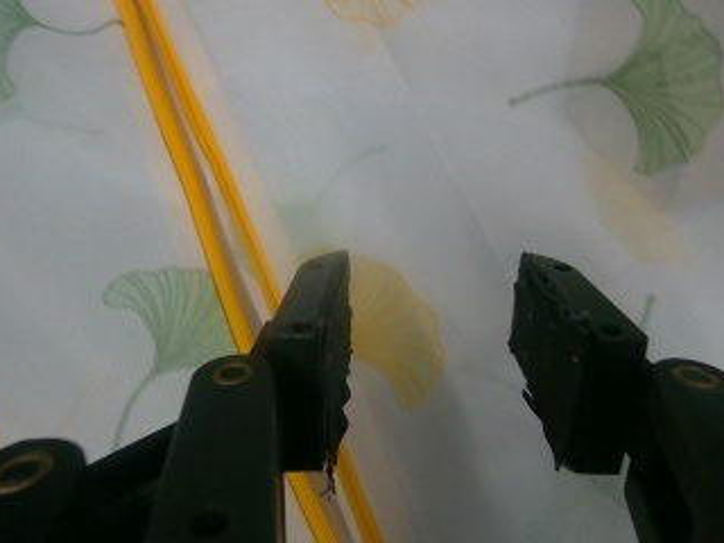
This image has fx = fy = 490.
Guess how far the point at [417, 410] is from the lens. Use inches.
5.7

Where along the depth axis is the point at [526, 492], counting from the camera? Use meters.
0.137

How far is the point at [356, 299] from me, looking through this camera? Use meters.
0.153

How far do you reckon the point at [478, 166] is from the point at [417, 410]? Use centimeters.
8.3

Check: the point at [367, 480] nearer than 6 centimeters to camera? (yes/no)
No.

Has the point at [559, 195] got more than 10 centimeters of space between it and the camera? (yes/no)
Yes.

